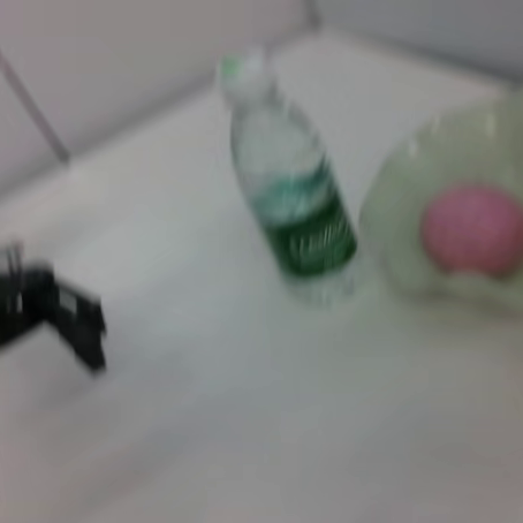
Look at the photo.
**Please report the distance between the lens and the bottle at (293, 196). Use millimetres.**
Close to 420 mm.

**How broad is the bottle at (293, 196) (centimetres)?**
5.7 cm, roughly.

